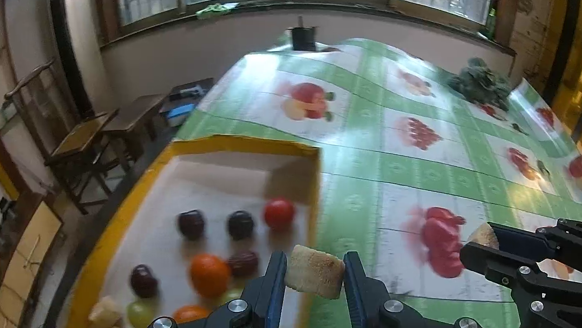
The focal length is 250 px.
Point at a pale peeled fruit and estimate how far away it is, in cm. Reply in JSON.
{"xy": [313, 271], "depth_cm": 10.4}
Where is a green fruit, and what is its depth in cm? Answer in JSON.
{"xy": [141, 311], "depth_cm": 15.3}
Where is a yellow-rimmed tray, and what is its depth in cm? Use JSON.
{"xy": [215, 175], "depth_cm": 27.9}
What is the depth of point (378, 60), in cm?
49.0
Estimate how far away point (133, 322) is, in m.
0.147
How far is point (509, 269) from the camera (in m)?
0.106
